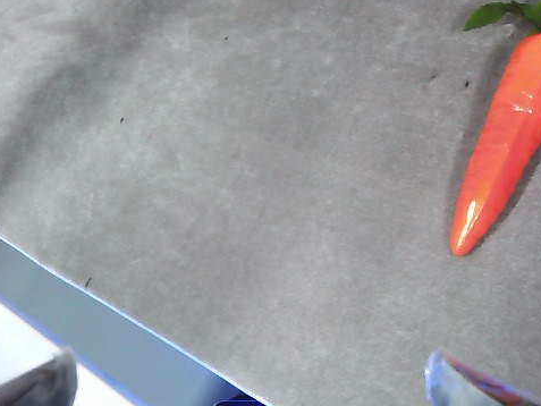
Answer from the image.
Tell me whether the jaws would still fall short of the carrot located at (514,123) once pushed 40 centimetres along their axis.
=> No
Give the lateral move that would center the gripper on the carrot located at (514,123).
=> Right: 14.9 centimetres
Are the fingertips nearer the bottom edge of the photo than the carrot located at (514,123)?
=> Yes
